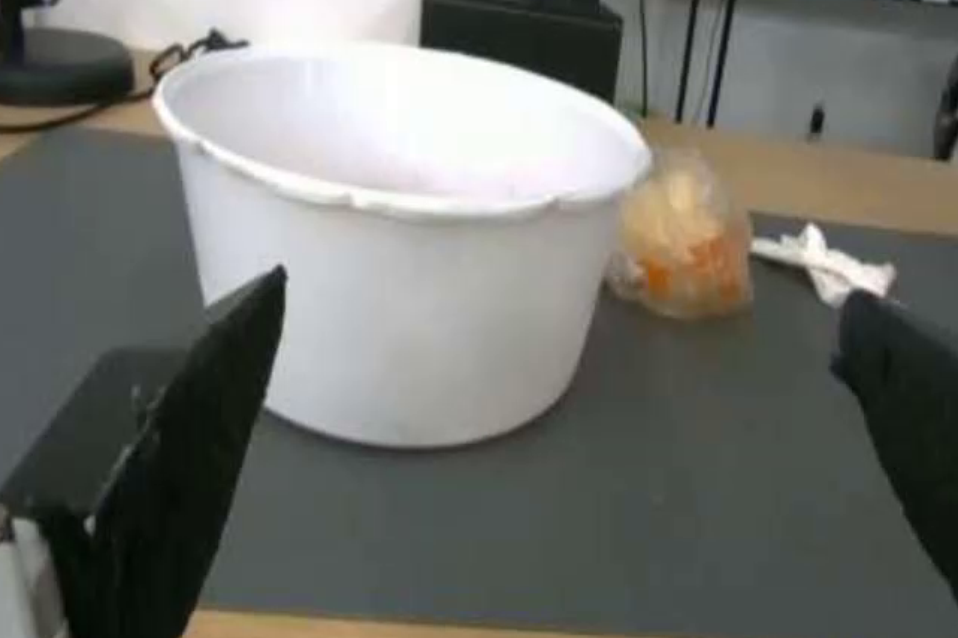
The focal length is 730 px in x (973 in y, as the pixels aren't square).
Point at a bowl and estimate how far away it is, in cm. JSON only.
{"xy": [402, 238], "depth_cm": 25.8}
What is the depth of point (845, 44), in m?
3.126
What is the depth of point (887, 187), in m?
0.745
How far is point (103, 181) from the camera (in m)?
0.484
